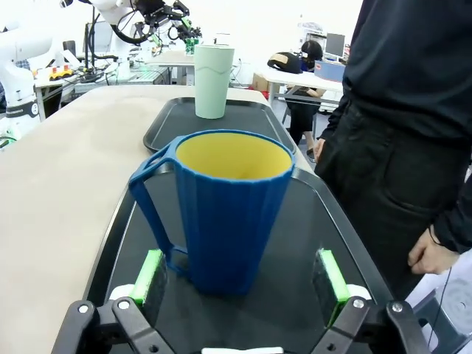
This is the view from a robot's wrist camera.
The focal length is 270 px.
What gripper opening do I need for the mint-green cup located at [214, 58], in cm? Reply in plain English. Somewhere near 7.3 centimetres.
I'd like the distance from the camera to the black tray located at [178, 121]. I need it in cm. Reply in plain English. That's 55.3 centimetres.
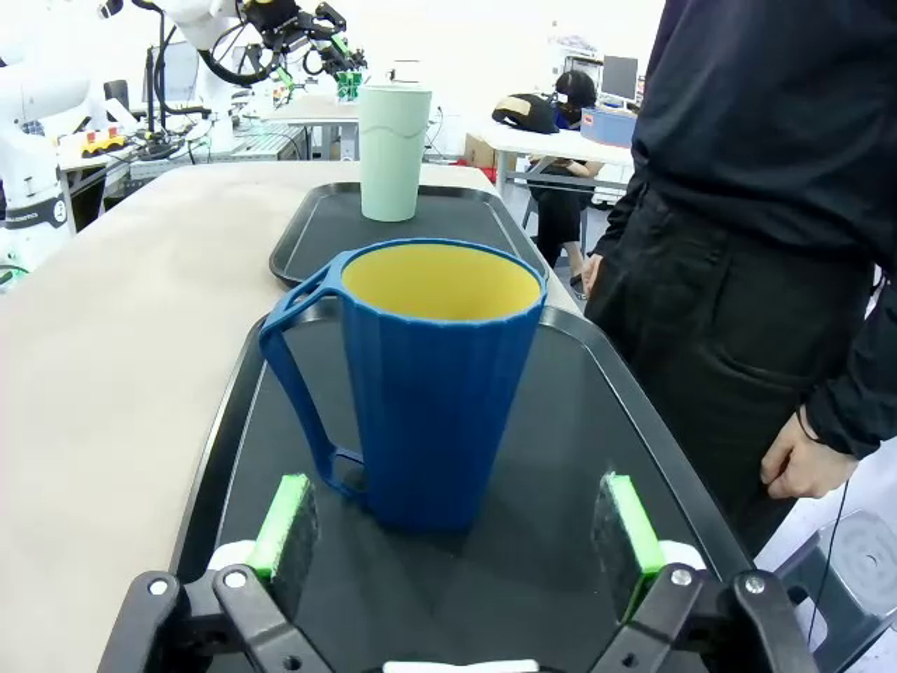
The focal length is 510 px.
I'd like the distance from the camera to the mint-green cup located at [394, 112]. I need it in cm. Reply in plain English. That's 51.4 centimetres.
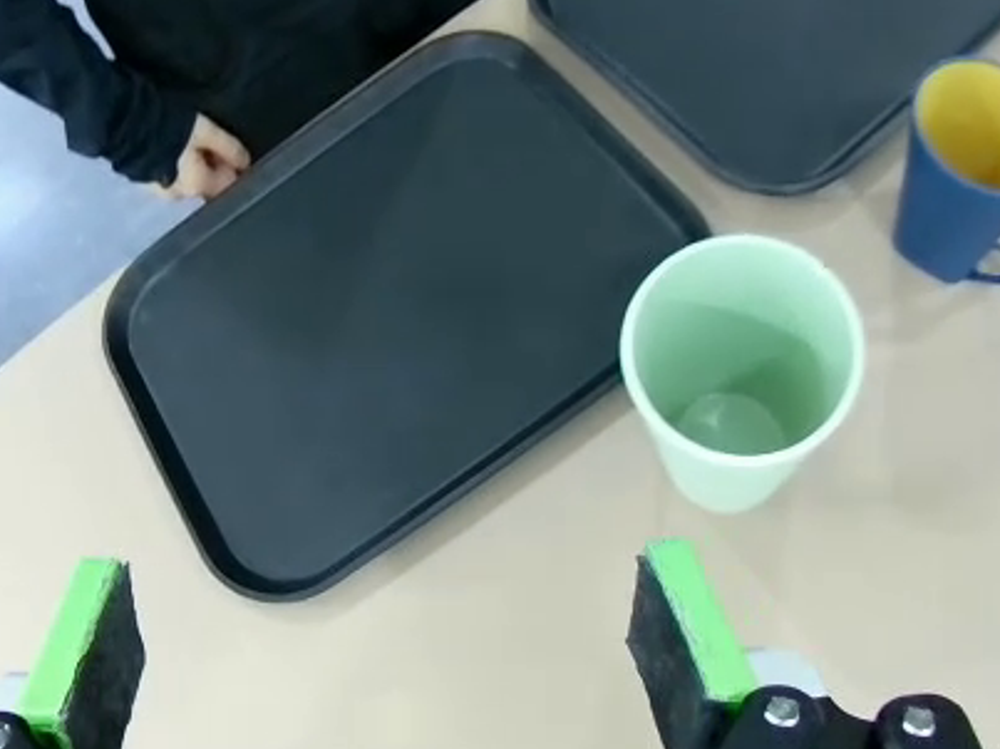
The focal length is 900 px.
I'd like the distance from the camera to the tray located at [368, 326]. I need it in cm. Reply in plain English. That's 53.1 centimetres.
